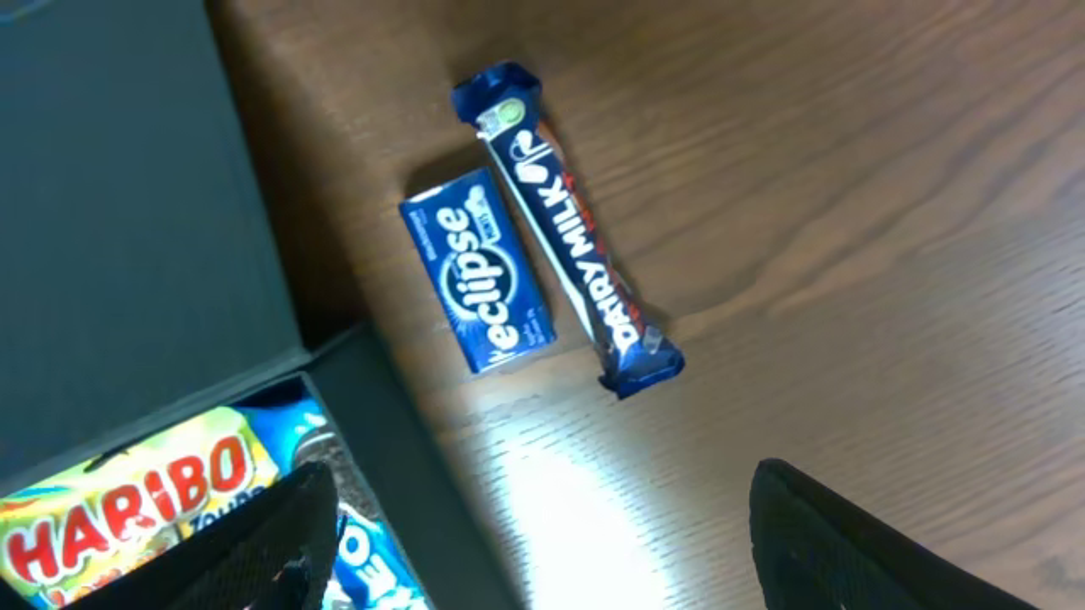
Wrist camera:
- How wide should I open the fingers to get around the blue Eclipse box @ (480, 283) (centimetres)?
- 3.8cm
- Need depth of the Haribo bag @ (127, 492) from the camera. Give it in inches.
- 9.2in
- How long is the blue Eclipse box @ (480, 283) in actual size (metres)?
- 0.075m
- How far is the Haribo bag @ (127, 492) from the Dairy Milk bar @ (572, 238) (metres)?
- 0.218m
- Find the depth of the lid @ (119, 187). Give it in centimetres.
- 19.0cm
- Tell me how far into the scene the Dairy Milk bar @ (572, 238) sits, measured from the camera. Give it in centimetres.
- 21.5cm
